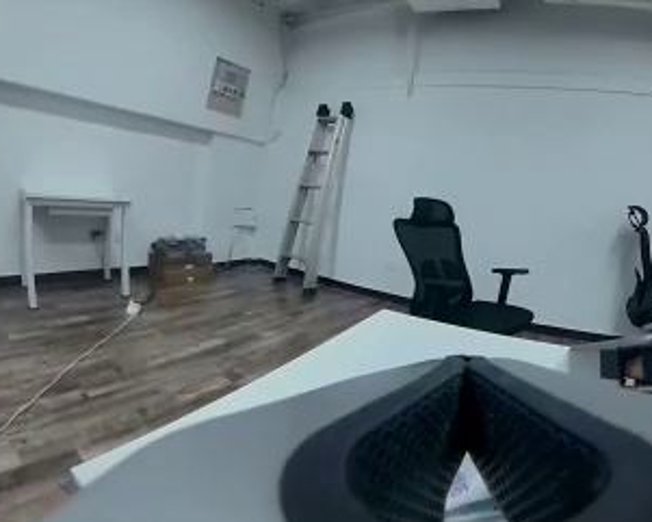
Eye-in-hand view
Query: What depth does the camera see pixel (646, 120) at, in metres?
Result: roughly 1.498 metres
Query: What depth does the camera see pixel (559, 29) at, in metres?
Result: roughly 1.807 metres
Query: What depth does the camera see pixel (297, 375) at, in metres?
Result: roughly 0.501 metres
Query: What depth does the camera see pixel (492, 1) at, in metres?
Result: roughly 1.907 metres
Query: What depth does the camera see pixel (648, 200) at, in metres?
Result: roughly 1.594 metres
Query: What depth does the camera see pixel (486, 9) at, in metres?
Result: roughly 2.184 metres
